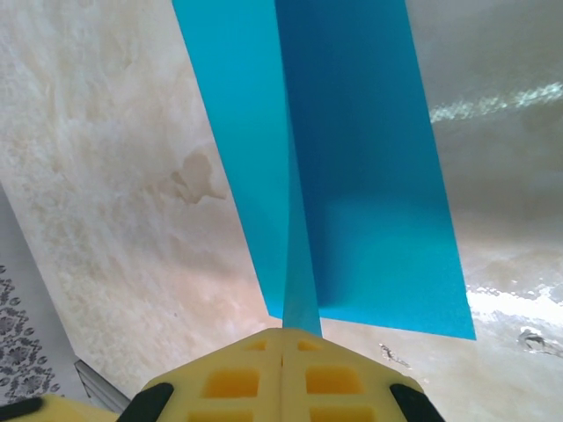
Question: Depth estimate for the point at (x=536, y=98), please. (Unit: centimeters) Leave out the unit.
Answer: 8.4

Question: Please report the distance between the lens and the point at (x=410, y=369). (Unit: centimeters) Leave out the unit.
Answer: 13.6

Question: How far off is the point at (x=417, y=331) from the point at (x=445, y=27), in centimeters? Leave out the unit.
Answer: 10.0

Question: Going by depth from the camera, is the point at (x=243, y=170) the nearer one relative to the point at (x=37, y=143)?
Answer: Yes.

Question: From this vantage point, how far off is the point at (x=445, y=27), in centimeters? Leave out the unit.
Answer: 9.1

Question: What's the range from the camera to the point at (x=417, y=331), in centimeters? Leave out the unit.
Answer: 12.7

